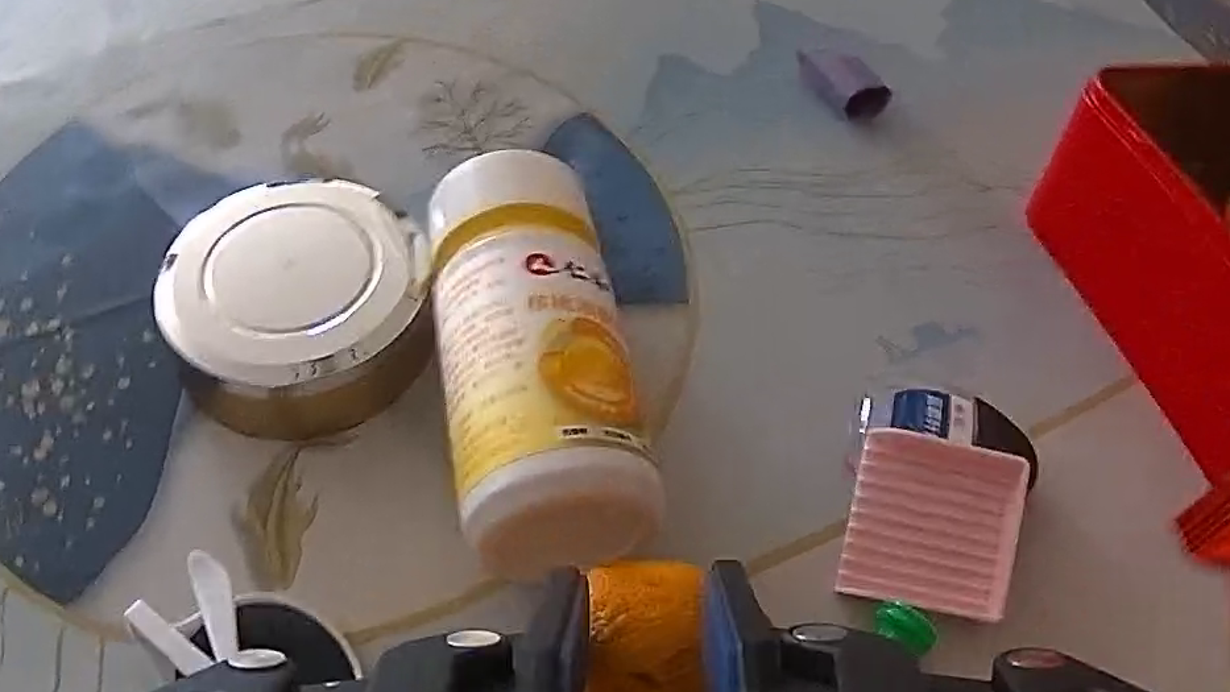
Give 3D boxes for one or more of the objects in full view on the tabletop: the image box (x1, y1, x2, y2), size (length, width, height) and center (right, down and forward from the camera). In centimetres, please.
white yellow bottle: [427, 150, 663, 580], [10.3, 4.1, 4.3], [-2.1, 0.6, 23.7] cm

